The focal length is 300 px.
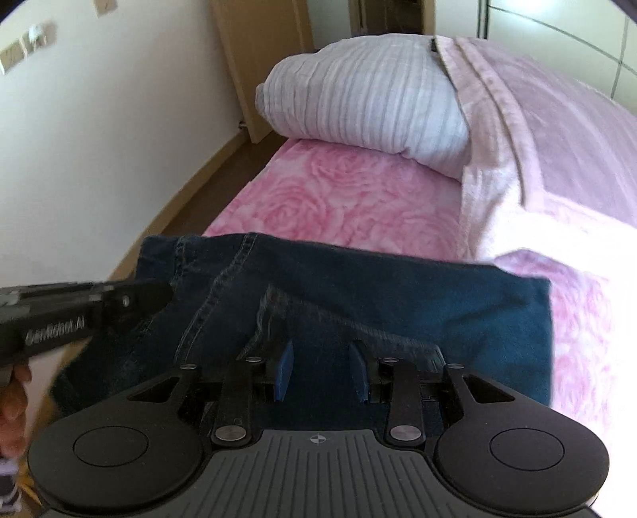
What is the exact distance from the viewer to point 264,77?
1.336 metres

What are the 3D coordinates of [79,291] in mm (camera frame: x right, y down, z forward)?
(-112, 7, 106)

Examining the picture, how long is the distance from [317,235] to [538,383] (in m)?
0.300

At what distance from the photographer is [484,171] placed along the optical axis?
0.287m

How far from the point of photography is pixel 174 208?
124.7 cm

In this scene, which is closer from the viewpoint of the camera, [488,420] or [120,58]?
[488,420]

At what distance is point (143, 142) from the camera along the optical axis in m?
0.973

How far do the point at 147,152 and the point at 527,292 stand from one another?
1314 mm

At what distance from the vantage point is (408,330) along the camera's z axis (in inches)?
6.13

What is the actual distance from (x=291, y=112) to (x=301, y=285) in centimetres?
37.3

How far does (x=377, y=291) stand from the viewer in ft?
0.555

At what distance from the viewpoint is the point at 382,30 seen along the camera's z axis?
2.479 meters

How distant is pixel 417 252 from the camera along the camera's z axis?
0.362 metres

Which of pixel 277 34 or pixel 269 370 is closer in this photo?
pixel 269 370

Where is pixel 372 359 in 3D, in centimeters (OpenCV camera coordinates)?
(1.9, 3.0, 10.3)

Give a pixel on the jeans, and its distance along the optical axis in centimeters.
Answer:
(398, 299), 16.7 centimeters

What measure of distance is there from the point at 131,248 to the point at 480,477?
135.6 cm

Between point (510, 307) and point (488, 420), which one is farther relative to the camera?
point (510, 307)
